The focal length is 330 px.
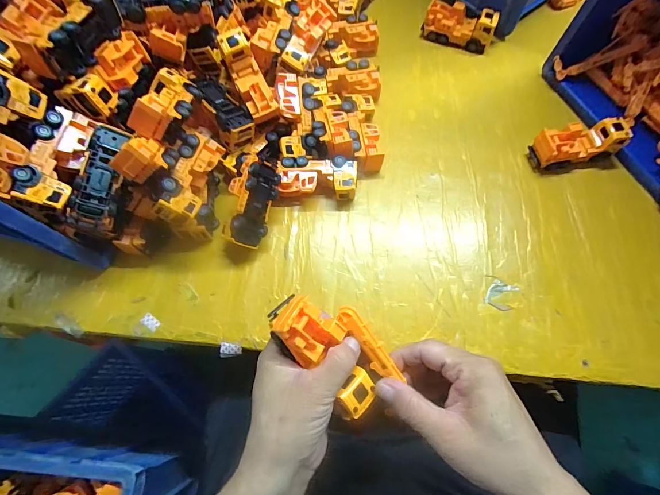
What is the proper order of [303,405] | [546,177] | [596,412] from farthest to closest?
[596,412]
[546,177]
[303,405]

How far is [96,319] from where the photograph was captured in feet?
1.241

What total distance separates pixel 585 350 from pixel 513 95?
356 millimetres

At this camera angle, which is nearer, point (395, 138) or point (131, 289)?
point (131, 289)

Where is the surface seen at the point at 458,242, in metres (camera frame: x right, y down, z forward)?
(0.154, -0.006, 0.402)

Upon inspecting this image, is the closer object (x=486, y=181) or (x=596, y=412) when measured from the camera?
(x=486, y=181)

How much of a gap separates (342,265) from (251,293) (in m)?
0.110

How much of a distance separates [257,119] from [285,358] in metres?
0.282

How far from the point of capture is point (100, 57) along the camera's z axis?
1.133ft

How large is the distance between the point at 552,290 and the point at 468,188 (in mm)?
154

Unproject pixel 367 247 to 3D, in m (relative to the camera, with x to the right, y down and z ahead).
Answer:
(0.046, 0.000, 0.402)

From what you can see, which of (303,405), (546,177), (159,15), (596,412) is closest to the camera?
(303,405)

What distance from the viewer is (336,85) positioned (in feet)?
1.527

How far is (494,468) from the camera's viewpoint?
223 mm

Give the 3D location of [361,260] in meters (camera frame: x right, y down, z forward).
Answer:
(0.037, 0.015, 0.397)

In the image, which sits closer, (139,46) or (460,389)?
(460,389)

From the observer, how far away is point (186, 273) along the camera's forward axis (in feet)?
1.308

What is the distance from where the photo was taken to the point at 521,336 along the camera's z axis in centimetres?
36.3

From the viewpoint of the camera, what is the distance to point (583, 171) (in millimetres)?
435

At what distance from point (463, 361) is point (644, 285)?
0.928ft

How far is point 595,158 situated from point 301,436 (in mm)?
486

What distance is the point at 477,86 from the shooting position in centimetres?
49.6

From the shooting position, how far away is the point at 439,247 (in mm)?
400
